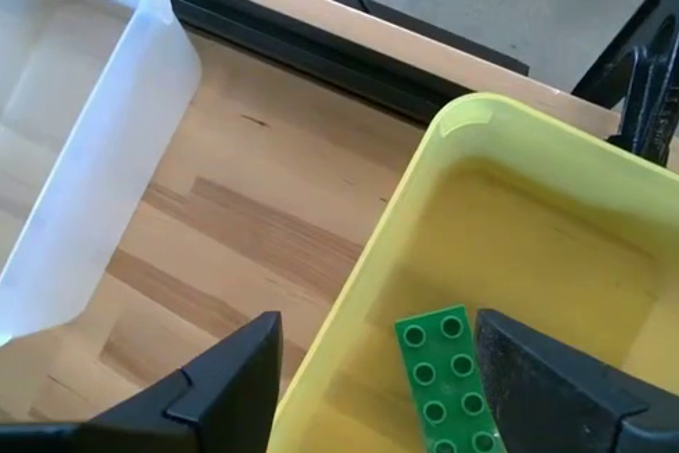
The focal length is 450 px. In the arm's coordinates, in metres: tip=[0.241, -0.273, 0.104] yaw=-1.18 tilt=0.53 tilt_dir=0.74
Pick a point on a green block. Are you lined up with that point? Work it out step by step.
Green block: pixel (435, 334)
Going straight down, the gripper lands at: (403, 321)
Error right in the image ≈ 0.013 m
Error up in the image ≈ -0.005 m
Image right, in the arm's axes = (cos(yaw), sin(yaw)) = (cos(-1.18), sin(-1.18)) = (0.381, -0.925)
Image up, in the arm's axes = (-sin(yaw), cos(yaw)) = (0.925, 0.381)
Move = error right × image right + error up × image up = 0.013 × (0.381, -0.925) + (-0.005) × (0.925, 0.381) = (0.000, -0.014) m
New position = tip + move = (0.241, -0.273) + (0.000, -0.014) = (0.241, -0.287) m
Distance to move = √(0.000² + (-0.014)²) = 0.014 m
Lined up (within 0.02 m)? 0.014 < 0.02, so yes
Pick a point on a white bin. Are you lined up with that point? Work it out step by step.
White bin: pixel (43, 85)
Going straight down, the gripper lands at: (403, 321)
Error right in the image ≈ -0.208 m
Error up in the image ≈ 0.134 m
Image right, in the arm's axes = (cos(yaw), sin(yaw)) = (cos(-1.18), sin(-1.18)) = (0.381, -0.925)
Image up, in the arm's axes = (-sin(yaw), cos(yaw)) = (0.925, 0.381)
Move = error right × image right + error up × image up = -0.208 × (0.381, -0.925) + 0.134 × (0.925, 0.381) = (0.045, 0.243) m
New position = tip + move = (0.241, -0.273) + (0.045, 0.243) = (0.286, -0.030) m
Distance to move = √(0.045² + 0.243²) = 0.247 m
Lined up (within 0.02 m)? 0.247 ≥ 0.02, so no
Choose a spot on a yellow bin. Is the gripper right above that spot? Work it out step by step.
Yellow bin: pixel (540, 227)
Going straight down, the gripper lands at: (403, 321)
Error right in the image ≈ 0.062 m
Error up in the image ≈ 0.043 m
Image right, in the arm's axes = (cos(yaw), sin(yaw)) = (cos(-1.18), sin(-1.18)) = (0.381, -0.925)
Image up, in the arm's axes = (-sin(yaw), cos(yaw)) = (0.925, 0.381)
Move = error right × image right + error up × image up = 0.062 × (0.381, -0.925) + 0.043 × (0.925, 0.381) = (0.063, -0.041) m
New position = tip + move = (0.241, -0.273) + (0.063, -0.041) = (0.304, -0.314) m
Distance to move = √(0.063² + (-0.041)²) = 0.075 m
Lined up (within 0.02 m)? 0.075 ≥ 0.02, so no
